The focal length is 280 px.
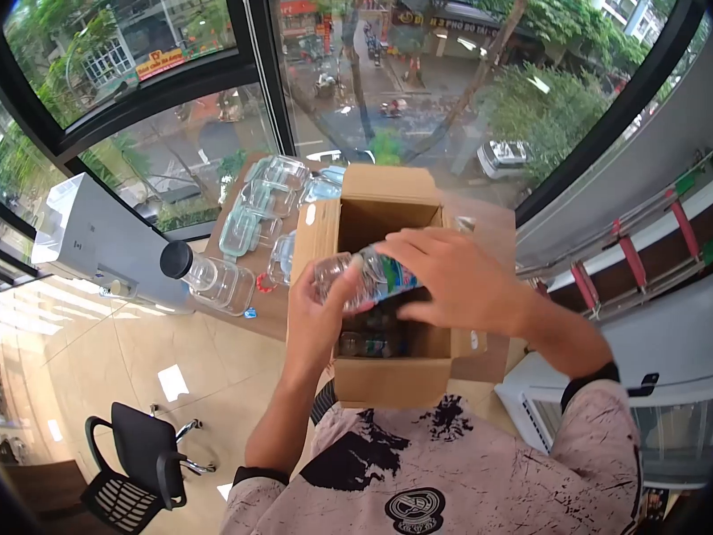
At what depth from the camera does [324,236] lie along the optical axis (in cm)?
41.2

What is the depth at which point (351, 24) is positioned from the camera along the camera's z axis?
120.68 inches

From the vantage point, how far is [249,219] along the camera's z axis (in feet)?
2.493

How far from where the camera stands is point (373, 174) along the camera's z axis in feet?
1.452

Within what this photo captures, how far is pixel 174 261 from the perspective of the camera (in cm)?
47.4

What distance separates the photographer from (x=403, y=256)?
0.254m

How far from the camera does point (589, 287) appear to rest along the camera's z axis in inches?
35.03

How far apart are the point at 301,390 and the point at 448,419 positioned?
264mm

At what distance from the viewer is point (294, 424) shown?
0.303 metres

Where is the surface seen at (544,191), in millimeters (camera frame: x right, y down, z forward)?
(811, -314, 944)

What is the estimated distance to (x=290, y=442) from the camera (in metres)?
0.313

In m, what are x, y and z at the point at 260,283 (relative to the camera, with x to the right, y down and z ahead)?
(-0.267, 0.047, 0.732)

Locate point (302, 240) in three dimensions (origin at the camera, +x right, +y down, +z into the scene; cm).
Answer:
(-8.4, -4.1, 42.1)
